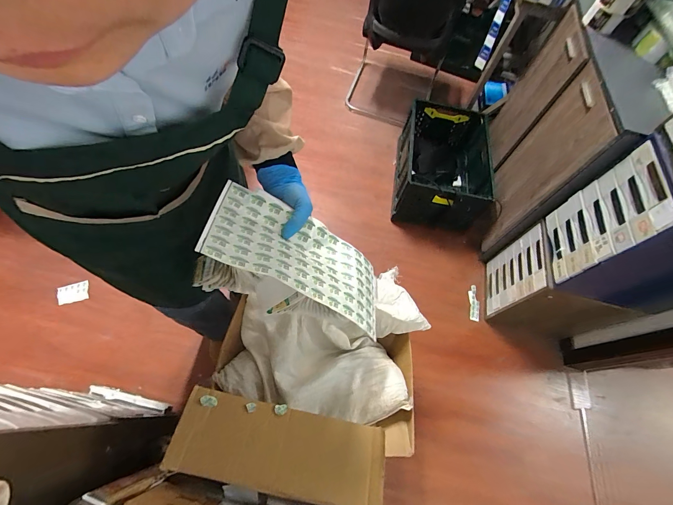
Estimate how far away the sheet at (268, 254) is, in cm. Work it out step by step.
Edge pixels: (199, 237), (376, 297)
Physical size ≈ 26.6 cm
Size in pixels = √((376 - 199)² + (297 - 237)²) = 187 px
Focal length ≈ 300 px
Distance = focal length · physical size / size in pixels = 300 · 26.6 / 187 = 42.7 cm
